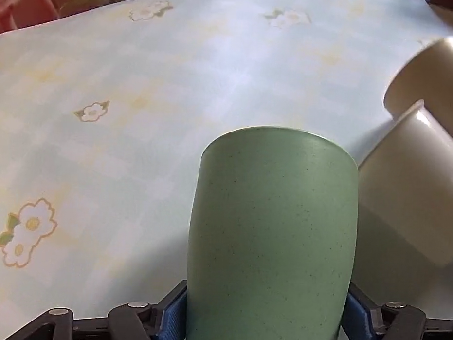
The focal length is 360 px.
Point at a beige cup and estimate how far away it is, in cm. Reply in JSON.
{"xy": [443, 76], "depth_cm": 17.9}
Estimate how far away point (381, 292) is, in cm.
17.7
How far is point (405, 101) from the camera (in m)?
0.195
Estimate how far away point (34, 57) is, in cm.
27.3
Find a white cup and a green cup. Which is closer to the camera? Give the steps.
White cup: pixel (419, 183), depth ≈ 15.2 cm
Green cup: pixel (276, 199), depth ≈ 11.1 cm
Depths: 11.1 < 15.2
Closer: green cup
